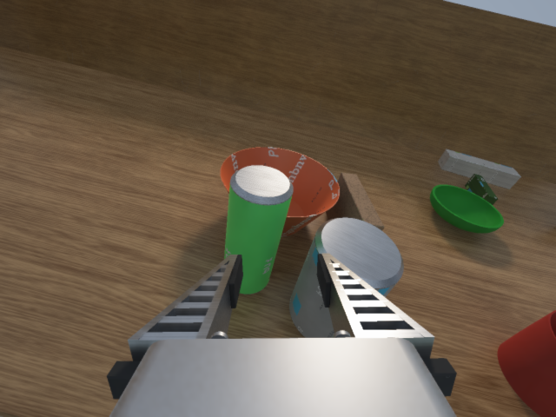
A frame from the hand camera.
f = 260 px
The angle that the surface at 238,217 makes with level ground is 90 degrees.
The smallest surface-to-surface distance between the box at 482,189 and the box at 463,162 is 5.2 cm.
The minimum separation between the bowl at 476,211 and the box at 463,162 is 14.6 cm.
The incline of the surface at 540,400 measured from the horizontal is 88 degrees.
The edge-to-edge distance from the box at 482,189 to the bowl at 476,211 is 2.8 cm.
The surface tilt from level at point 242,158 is 64 degrees.
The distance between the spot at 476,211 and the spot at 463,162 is 18.0 cm.
